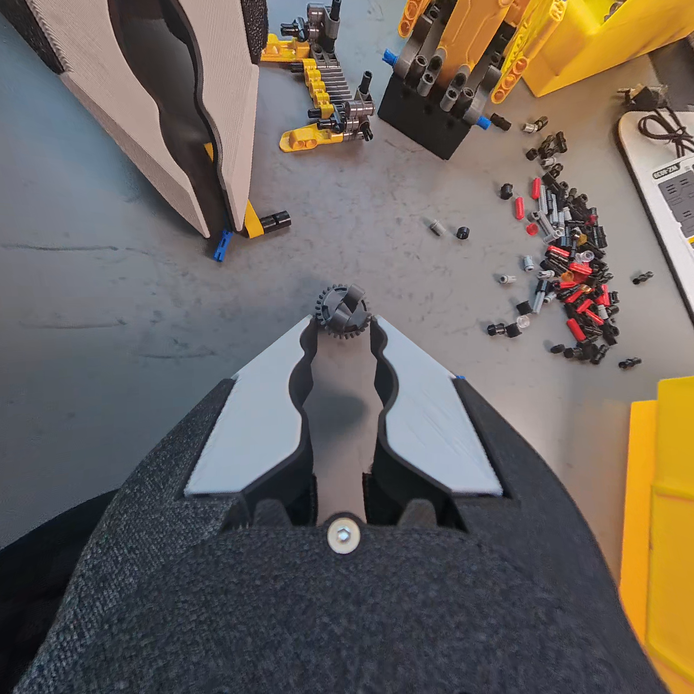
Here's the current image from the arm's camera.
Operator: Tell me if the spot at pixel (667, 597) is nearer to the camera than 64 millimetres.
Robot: No
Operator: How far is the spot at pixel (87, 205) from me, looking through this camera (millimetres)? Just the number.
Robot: 139
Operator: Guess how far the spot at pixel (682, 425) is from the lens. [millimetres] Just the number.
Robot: 158
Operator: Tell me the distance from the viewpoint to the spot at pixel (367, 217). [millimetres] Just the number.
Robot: 177
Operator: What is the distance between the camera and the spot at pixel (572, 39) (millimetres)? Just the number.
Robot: 190
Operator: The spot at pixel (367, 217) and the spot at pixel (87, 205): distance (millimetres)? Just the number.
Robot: 142
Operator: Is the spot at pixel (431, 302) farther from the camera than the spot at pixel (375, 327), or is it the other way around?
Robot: spot at pixel (431, 302)
